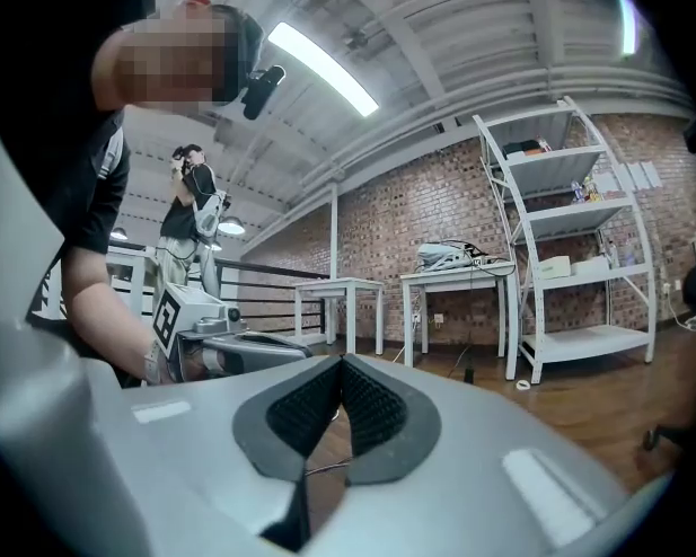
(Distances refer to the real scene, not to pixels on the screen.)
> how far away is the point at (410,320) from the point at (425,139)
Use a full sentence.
Taking depth into account, the point at (425,139) and the point at (410,320) are 224.2 centimeters apart.
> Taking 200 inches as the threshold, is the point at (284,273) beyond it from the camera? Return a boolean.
False
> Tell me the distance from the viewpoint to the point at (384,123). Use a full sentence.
In camera coordinates, the point at (384,123) has a depth of 149.6 centimeters.
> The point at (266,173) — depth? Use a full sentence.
Looking through the camera, the point at (266,173) is about 257.3 centimeters away.
